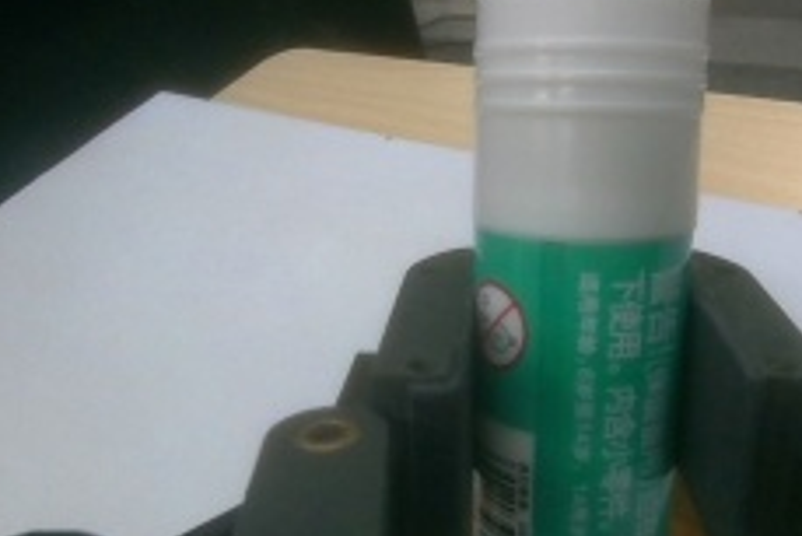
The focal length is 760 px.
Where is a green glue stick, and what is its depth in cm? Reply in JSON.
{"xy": [590, 54], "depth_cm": 7.3}
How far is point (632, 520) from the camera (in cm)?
8.1
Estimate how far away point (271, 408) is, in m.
0.261
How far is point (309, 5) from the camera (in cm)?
107.6
